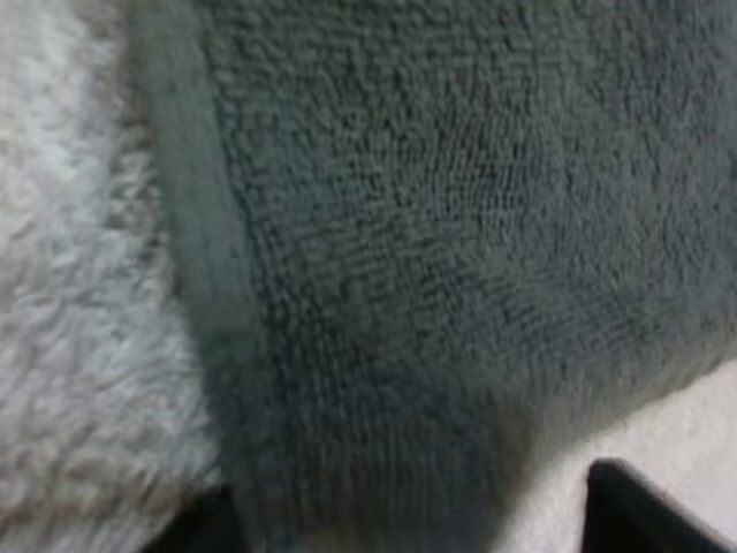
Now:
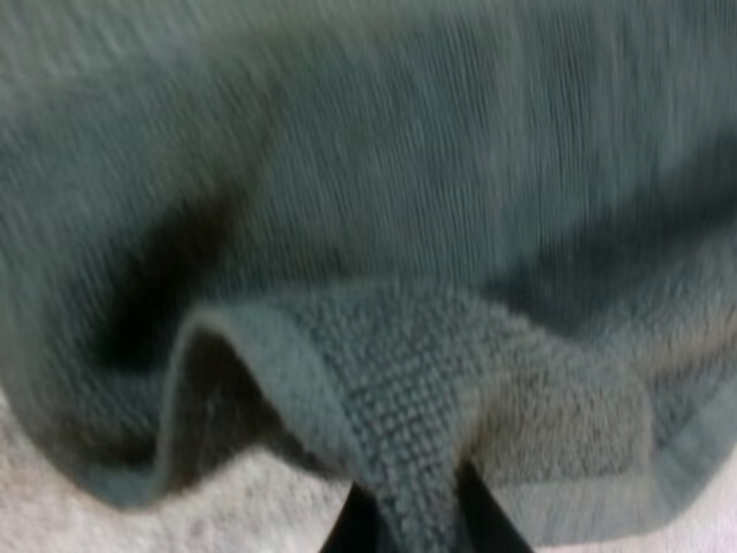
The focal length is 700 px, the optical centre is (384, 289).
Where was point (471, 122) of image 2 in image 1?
out of view
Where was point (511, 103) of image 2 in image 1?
out of view
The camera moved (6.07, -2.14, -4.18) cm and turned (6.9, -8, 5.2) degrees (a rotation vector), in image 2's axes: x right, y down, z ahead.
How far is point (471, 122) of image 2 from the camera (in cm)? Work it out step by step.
In image 1: out of view, so can't triangulate
Estimated depth ≈ 13.1 cm
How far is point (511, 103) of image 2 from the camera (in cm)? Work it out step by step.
In image 1: out of view, so can't triangulate
Estimated depth ≈ 13.3 cm
